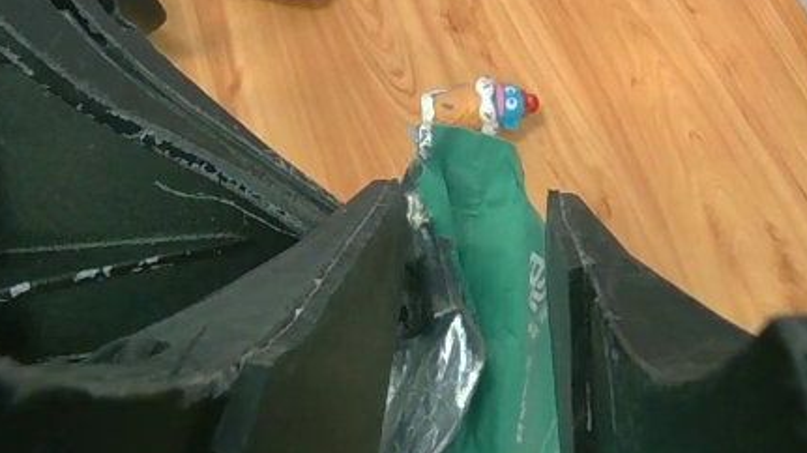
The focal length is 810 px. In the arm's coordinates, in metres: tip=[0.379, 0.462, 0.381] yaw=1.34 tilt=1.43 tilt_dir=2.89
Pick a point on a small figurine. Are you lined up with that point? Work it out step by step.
Small figurine: at (485, 105)
Where the gripper would land if lowered vertically: (467, 219)
Error right in the image ~ 0.037 m
Error up in the image ~ 0.223 m
Image right, in the arm's axes = (cos(yaw), sin(yaw)) = (cos(1.34), sin(1.34)) = (0.229, 0.973)
Image up, in the arm's axes = (-sin(yaw), cos(yaw)) = (-0.973, 0.229)
Move = error right * image right + error up * image up = 0.037 * (0.229, 0.973) + 0.223 * (-0.973, 0.229) = (-0.209, 0.087) m
Goal = tip + move = (0.379, 0.462) + (-0.209, 0.087) = (0.170, 0.549) m
Length of the move = sqrt((-0.209)**2 + 0.087**2) = 0.226 m
Lined up (within 0.02 m)? 0.226 >= 0.02, so no
